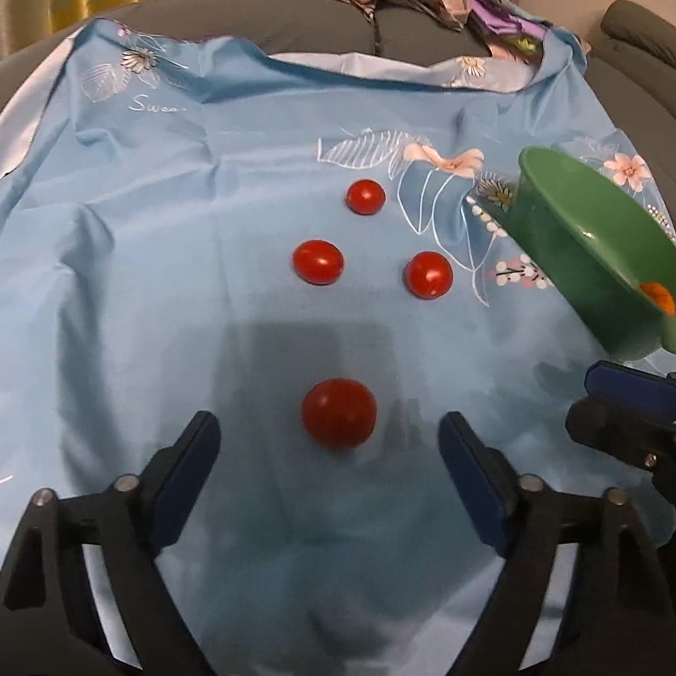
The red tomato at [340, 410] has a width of 0.031 m.
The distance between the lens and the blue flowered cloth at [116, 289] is 0.174 m.
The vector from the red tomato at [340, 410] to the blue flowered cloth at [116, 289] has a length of 0.157 m.
